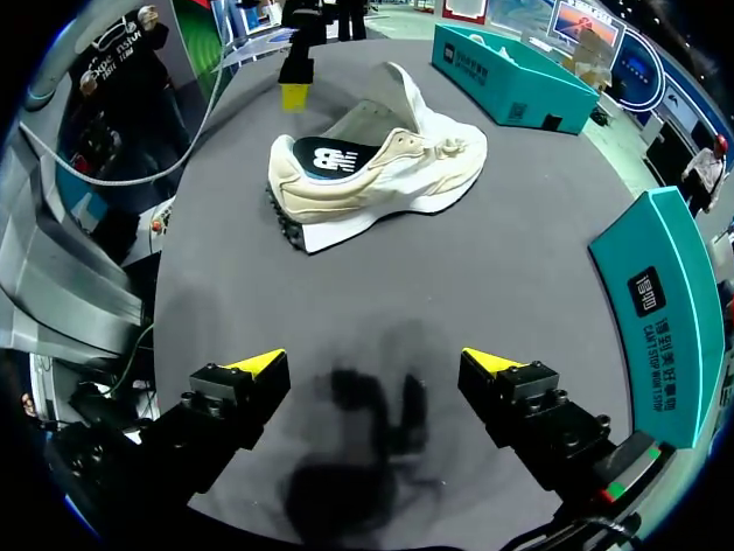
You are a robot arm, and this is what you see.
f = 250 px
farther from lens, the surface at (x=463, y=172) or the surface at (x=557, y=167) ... the surface at (x=557, y=167)
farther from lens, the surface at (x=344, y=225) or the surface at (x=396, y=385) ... the surface at (x=344, y=225)
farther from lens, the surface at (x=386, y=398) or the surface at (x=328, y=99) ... the surface at (x=328, y=99)
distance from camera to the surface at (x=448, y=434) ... 19 cm
